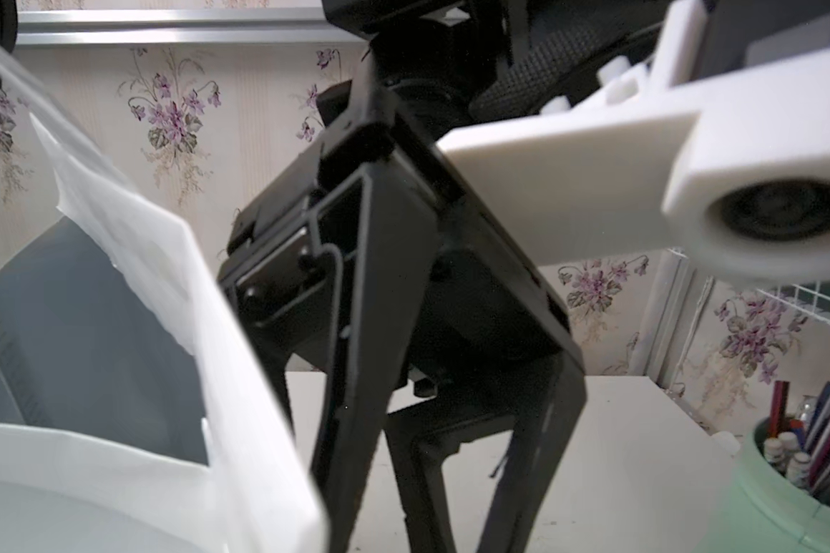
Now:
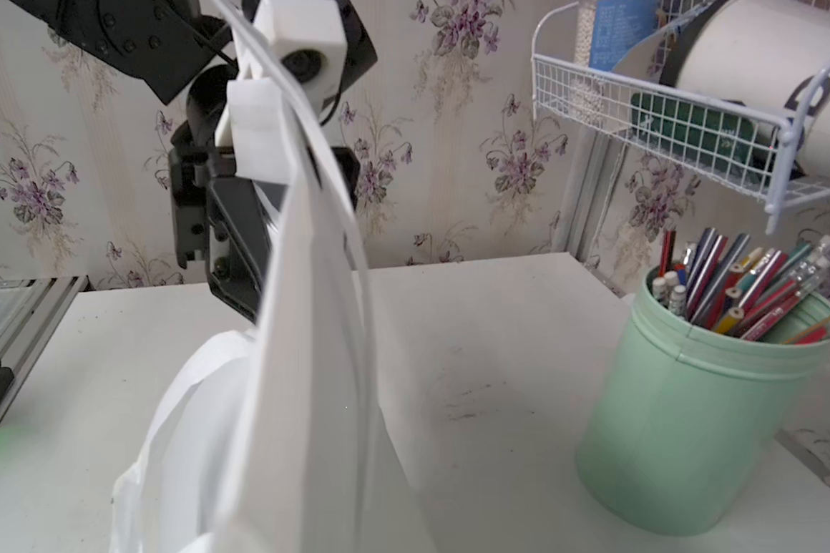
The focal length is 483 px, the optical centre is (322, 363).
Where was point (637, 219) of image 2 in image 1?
[729, 350]
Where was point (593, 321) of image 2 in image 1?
[680, 460]
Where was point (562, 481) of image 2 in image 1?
out of view
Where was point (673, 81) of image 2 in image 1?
hidden
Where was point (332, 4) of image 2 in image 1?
moved
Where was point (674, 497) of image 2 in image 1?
out of view
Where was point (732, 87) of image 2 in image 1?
out of view
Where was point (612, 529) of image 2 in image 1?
out of view
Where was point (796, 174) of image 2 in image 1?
out of view
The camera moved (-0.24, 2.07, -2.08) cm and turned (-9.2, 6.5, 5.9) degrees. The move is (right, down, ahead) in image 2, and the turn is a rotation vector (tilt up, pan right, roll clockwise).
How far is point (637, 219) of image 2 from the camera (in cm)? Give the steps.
In image 1: (729, 350)
Lens distortion: small, but non-square pixels can throw off triangulation
Depth ≈ 62.8 cm
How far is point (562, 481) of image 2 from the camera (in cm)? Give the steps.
In image 1: out of view, so can't triangulate
Depth ≈ 39.2 cm
